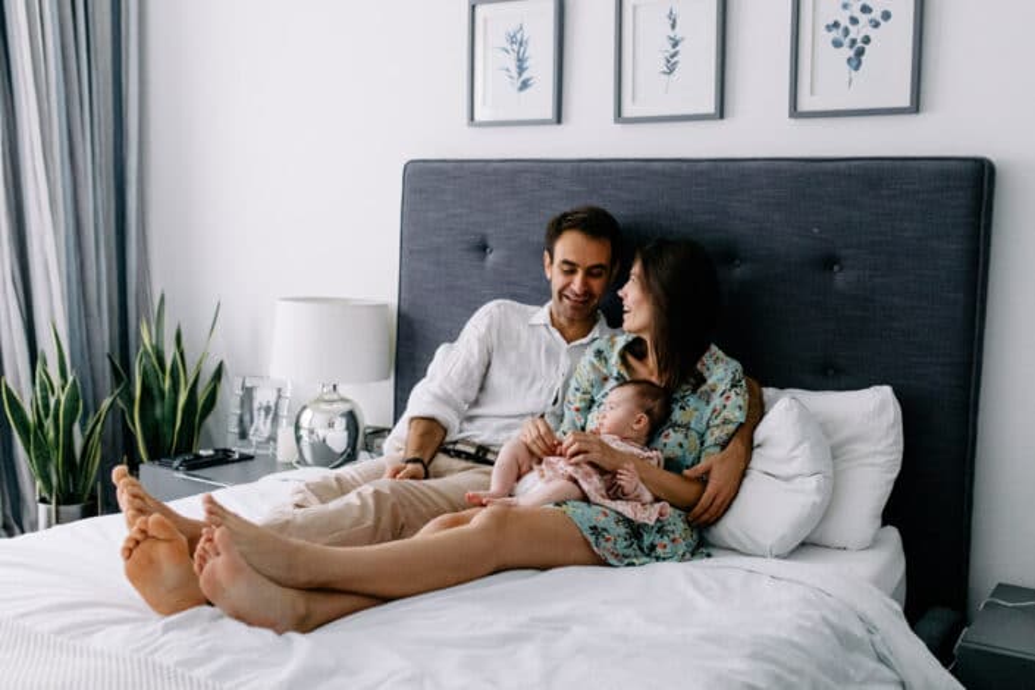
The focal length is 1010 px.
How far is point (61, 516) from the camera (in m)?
3.357
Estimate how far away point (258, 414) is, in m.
3.412
